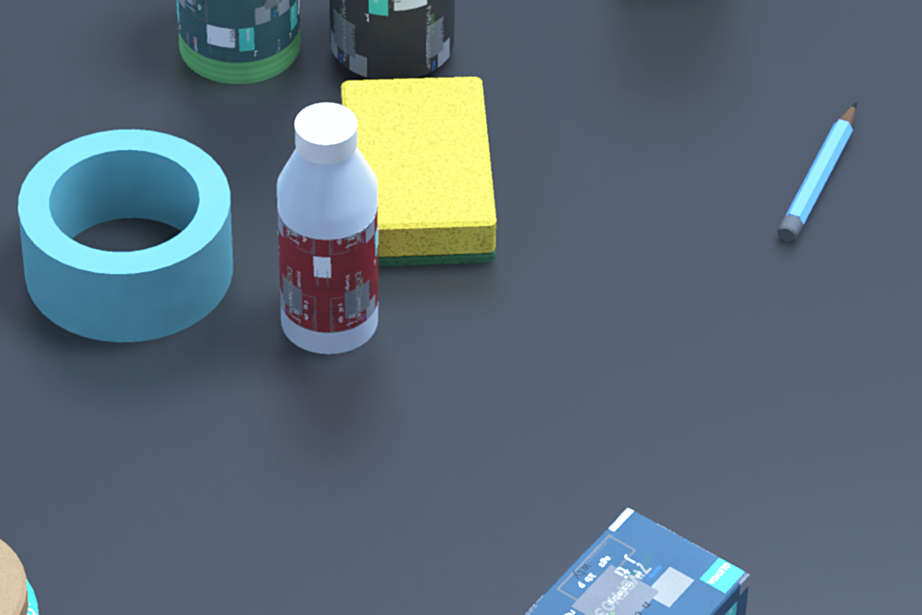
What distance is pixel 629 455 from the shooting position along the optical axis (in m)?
1.776

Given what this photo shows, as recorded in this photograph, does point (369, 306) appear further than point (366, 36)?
No

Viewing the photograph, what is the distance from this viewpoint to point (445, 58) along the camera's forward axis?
1.972 meters

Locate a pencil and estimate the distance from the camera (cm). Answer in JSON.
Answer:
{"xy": [816, 177], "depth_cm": 190.5}

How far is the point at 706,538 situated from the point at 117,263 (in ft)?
1.058

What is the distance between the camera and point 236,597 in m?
1.708

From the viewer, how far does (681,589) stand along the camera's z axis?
4.778 feet

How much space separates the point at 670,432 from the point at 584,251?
0.134 m

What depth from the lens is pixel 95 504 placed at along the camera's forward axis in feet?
5.737

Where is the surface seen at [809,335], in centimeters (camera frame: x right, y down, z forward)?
(17.6, 1.4, 183.6)

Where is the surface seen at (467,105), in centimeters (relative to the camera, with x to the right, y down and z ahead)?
(0.3, -10.7, 191.3)

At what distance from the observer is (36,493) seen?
1.753 metres

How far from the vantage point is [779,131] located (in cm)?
194.6

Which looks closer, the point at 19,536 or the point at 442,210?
the point at 19,536

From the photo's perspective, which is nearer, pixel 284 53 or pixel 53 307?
pixel 53 307

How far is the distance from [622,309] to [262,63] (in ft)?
0.846

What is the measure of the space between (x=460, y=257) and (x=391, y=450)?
0.135 metres

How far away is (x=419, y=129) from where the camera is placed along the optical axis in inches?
74.78
